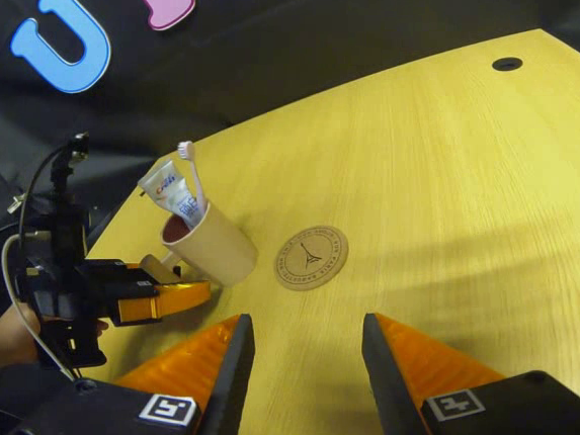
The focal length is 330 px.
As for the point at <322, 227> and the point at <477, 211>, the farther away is the point at <322, 227>.
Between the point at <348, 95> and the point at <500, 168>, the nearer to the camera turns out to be the point at <500, 168>.
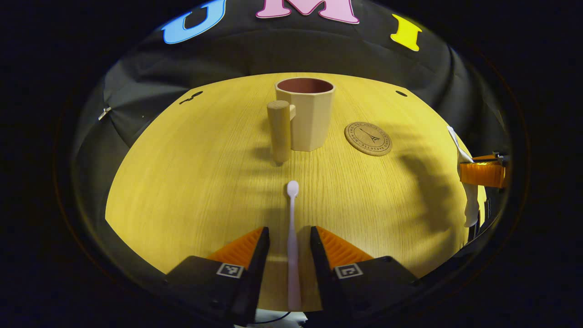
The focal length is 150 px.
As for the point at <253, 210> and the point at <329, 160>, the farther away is the point at <329, 160>.
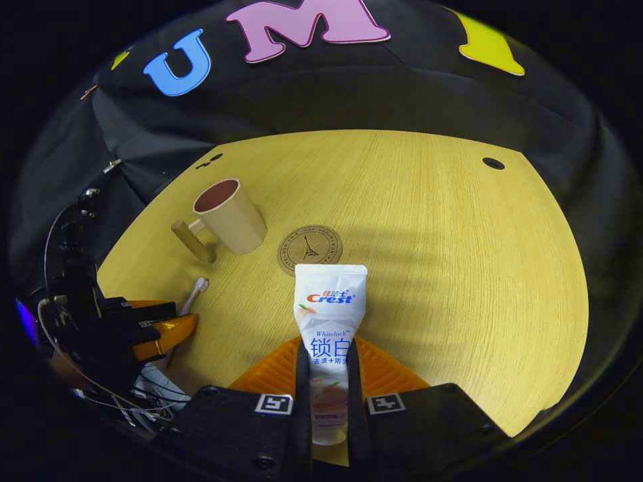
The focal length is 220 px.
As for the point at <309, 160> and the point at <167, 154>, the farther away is the point at <167, 154>.
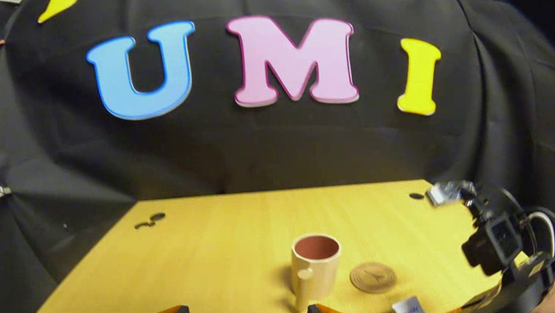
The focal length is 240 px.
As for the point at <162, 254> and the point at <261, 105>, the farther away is the point at <261, 105>.
